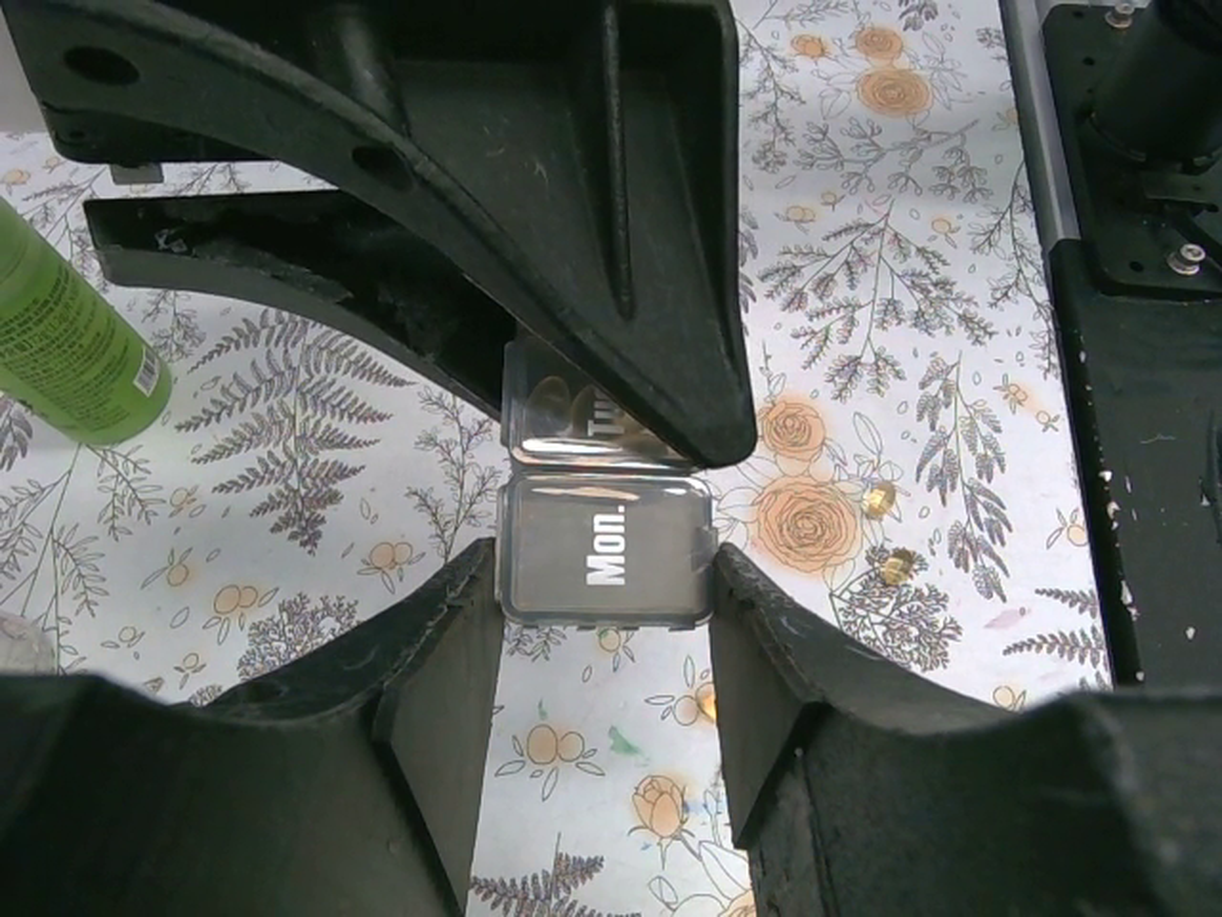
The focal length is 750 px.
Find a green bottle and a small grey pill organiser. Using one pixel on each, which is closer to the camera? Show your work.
Green bottle: at (79, 363), depth ≈ 27.5 cm
Small grey pill organiser: at (604, 535), depth ≈ 13.5 cm
Compare the depths: 13.5 < 27.5
Closer: small grey pill organiser
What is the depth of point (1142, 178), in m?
0.344
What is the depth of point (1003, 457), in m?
0.300
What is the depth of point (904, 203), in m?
0.363
